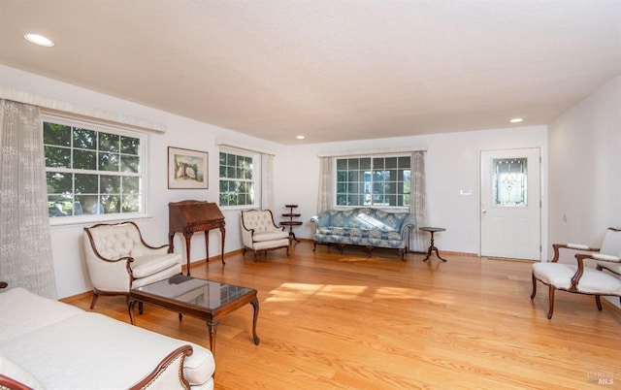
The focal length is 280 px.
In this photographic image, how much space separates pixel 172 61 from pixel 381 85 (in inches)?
84.4

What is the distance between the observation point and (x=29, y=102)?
2734 mm

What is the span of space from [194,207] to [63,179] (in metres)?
1.61

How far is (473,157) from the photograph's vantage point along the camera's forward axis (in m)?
5.42

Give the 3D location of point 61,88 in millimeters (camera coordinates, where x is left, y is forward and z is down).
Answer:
(2782, 3125, -1188)

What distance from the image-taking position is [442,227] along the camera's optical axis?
223 inches

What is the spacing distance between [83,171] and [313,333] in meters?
3.34

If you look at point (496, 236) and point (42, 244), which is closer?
point (42, 244)

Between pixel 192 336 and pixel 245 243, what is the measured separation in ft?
9.48

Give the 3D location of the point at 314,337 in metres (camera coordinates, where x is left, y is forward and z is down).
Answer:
(-0.04, 2.41, 1.22)

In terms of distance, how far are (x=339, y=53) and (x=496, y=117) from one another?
11.1 feet

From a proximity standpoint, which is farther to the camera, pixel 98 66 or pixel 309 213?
pixel 309 213

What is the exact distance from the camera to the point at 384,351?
2.19m

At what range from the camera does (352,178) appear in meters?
6.63

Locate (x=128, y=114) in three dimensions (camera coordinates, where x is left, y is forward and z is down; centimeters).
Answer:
(246, 378, -108)

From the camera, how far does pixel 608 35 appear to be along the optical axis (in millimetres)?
2098

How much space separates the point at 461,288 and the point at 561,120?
3.10m

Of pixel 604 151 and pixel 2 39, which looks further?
pixel 604 151

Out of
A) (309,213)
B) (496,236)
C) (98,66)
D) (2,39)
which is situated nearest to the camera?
(2,39)

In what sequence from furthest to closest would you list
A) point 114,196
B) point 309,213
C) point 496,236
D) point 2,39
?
1. point 309,213
2. point 496,236
3. point 114,196
4. point 2,39

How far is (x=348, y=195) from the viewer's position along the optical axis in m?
6.68

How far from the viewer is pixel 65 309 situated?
1802 mm

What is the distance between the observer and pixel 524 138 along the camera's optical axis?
5078 mm
